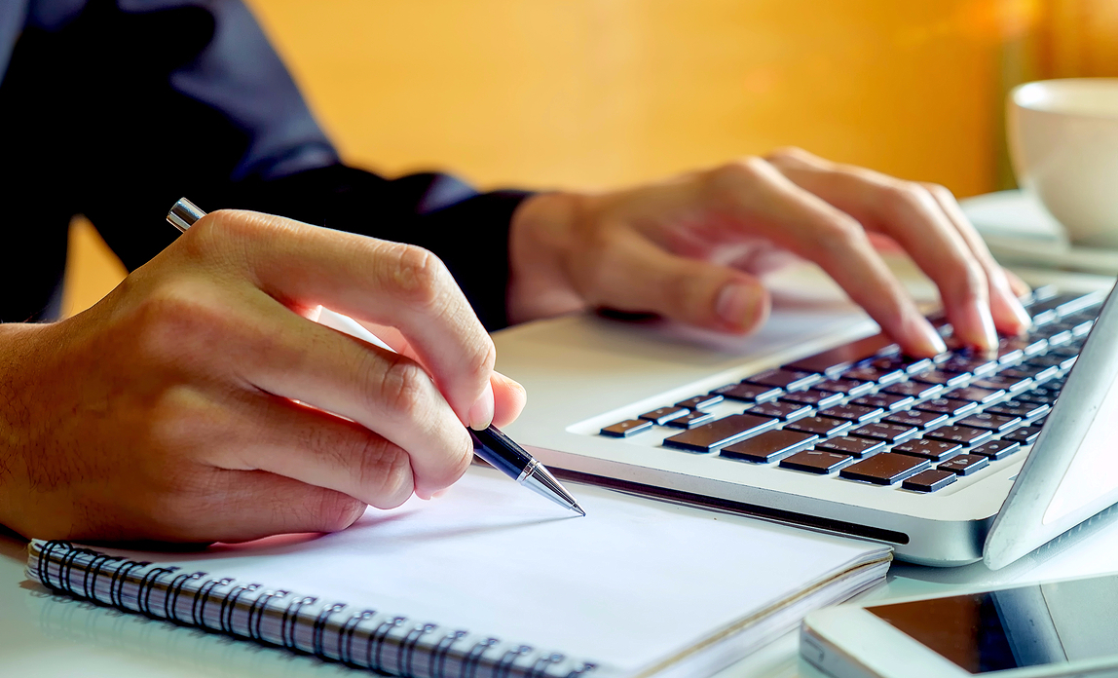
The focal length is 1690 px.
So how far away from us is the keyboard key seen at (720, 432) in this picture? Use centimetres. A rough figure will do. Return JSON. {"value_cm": 51}
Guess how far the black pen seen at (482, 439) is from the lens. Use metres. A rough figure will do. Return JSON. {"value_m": 0.48}
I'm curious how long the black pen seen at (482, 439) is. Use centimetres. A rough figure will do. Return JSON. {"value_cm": 14}
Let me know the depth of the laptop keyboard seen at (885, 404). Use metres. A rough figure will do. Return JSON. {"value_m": 0.54}
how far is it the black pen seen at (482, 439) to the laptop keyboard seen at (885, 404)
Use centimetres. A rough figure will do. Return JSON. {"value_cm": 14}
